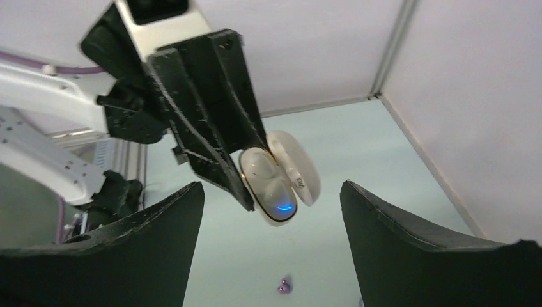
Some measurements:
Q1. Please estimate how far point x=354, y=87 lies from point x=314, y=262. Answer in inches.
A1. Approximately 22.8 inches.

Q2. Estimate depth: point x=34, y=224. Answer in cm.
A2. Approximately 59.4 centimeters.

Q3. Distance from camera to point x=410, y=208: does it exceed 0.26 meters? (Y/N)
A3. Y.

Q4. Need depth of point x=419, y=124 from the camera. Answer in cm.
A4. Approximately 75.0 centimeters.

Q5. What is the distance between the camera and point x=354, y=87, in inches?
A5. Approximately 35.2 inches.

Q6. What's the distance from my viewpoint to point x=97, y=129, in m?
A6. Approximately 0.316 meters.

